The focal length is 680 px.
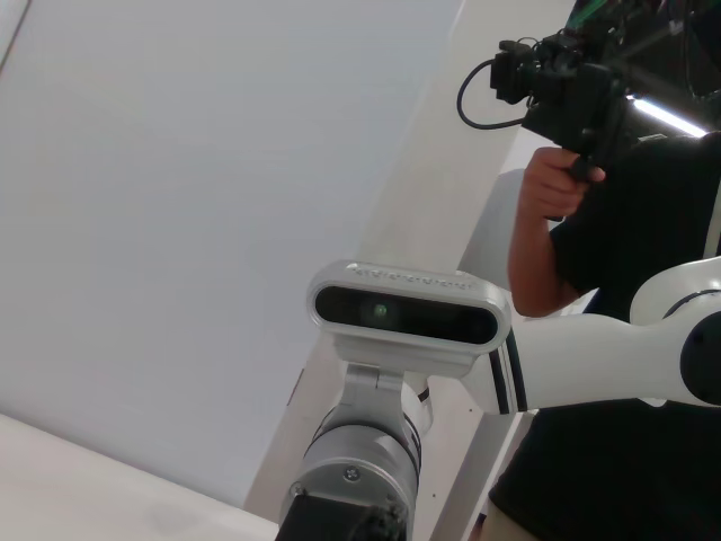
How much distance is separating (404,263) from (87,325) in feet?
2.71

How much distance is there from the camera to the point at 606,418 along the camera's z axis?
795 millimetres

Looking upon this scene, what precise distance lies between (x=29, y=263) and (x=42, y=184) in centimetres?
7.5

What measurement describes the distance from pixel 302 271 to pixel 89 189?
0.706 ft

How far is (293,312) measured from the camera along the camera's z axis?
688 millimetres

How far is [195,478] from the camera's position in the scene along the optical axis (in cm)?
70.5

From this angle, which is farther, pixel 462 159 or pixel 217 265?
pixel 462 159

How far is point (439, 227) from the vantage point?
4.648 feet

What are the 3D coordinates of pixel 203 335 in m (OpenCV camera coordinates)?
(-0.149, 0.062, 0.686)

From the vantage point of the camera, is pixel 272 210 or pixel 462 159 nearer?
pixel 272 210

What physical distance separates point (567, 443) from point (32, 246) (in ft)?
2.07

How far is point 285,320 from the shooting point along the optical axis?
0.69 m

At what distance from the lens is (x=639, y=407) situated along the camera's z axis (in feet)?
2.52

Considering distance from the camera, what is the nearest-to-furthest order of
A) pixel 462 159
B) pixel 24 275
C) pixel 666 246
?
pixel 24 275 → pixel 666 246 → pixel 462 159

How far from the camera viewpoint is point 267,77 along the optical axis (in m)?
0.67

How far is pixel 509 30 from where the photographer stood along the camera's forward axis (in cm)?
141.2

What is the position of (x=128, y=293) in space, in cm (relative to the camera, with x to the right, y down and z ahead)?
(-21.8, 2.0, 67.2)

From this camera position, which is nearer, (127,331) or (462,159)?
(127,331)

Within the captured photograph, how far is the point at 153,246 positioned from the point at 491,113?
880mm

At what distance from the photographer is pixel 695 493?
2.386 ft

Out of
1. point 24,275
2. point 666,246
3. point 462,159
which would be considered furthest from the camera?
point 462,159

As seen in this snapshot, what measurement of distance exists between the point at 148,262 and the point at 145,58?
19.3cm

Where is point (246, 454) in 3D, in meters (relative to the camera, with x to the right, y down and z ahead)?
(-0.109, 0.185, 0.703)
